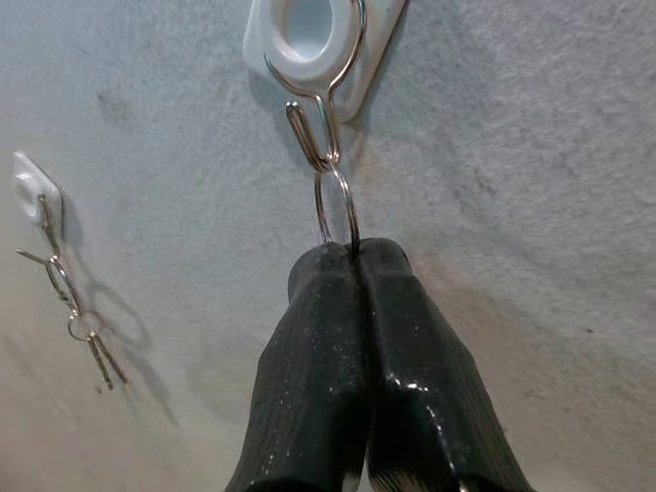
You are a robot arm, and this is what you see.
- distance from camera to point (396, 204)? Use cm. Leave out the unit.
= 11.7
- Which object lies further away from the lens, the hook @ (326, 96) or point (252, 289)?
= point (252, 289)
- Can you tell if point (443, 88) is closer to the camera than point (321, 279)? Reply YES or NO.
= NO.
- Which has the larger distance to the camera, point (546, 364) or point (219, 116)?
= point (219, 116)
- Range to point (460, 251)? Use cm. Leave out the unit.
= 11.3
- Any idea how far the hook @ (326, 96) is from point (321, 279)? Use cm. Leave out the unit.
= 5.5
